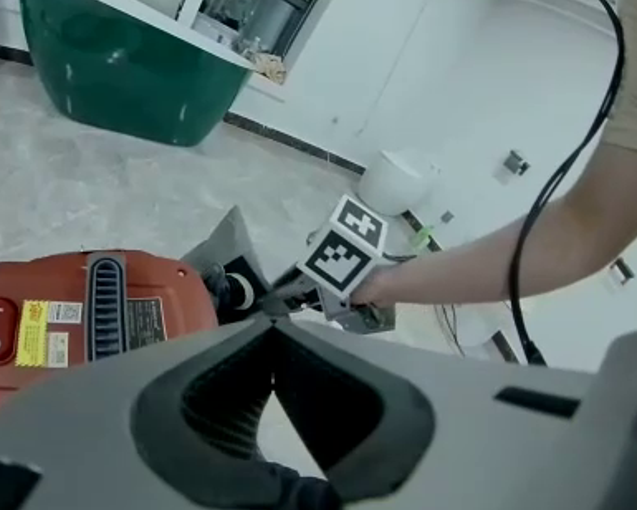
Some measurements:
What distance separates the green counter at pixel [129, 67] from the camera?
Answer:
61.9 centimeters.
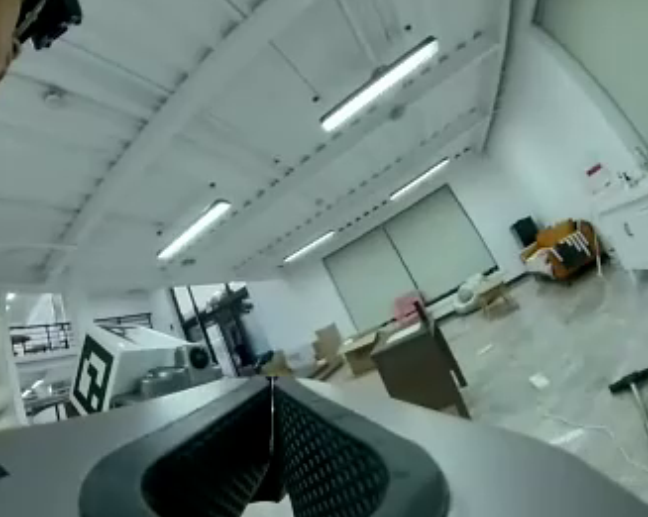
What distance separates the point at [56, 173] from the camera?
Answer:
173.2 centimeters.
